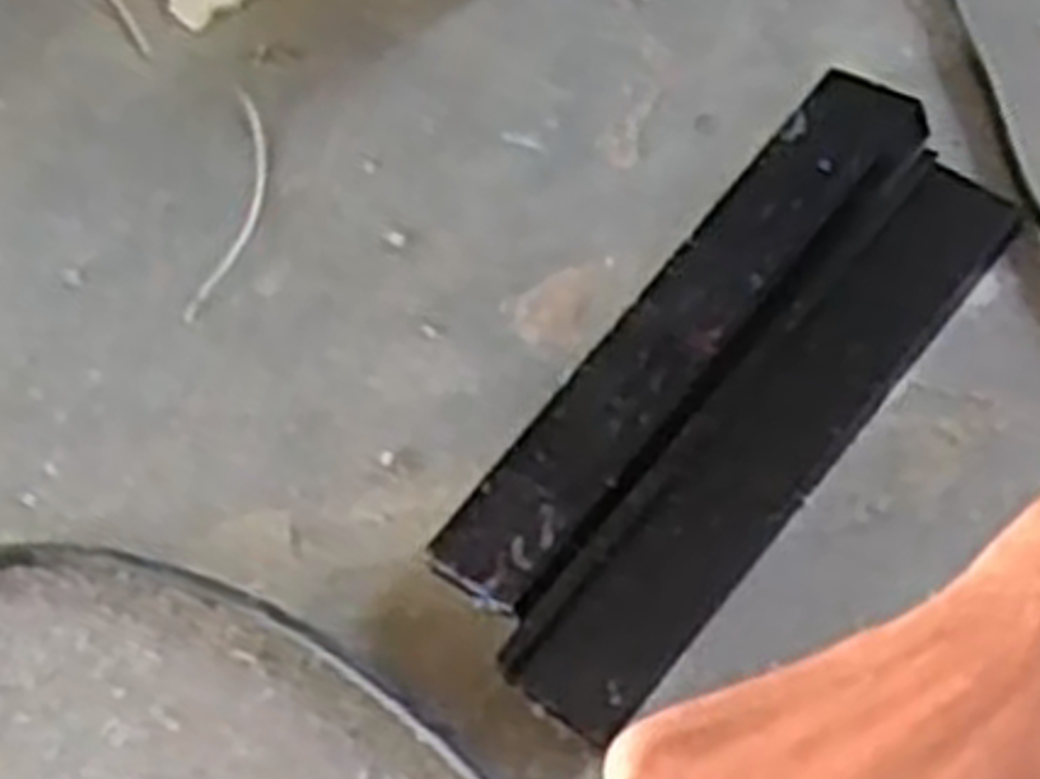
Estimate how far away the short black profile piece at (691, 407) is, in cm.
68.6
